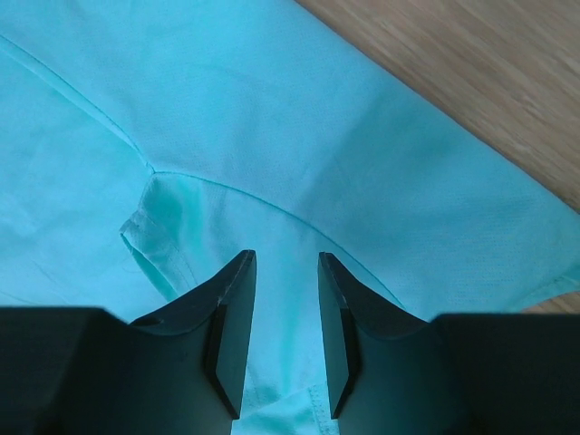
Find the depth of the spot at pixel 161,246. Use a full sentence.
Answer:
From the viewpoint of this photo, the spot at pixel 161,246 is 216 millimeters away.
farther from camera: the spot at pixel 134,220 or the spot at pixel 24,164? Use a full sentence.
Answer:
Measured from the camera, the farther of the spot at pixel 134,220 and the spot at pixel 24,164 is the spot at pixel 24,164.
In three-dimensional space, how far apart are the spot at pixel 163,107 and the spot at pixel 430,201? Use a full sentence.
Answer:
The spot at pixel 163,107 and the spot at pixel 430,201 are 161 millimeters apart.
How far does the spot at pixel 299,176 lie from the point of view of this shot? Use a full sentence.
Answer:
The range from the camera to the spot at pixel 299,176 is 202 millimeters.
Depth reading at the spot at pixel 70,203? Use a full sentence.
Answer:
The camera sees the spot at pixel 70,203 at a depth of 238 millimeters.
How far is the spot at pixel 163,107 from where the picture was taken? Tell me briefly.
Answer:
The spot at pixel 163,107 sits 207 millimeters from the camera.
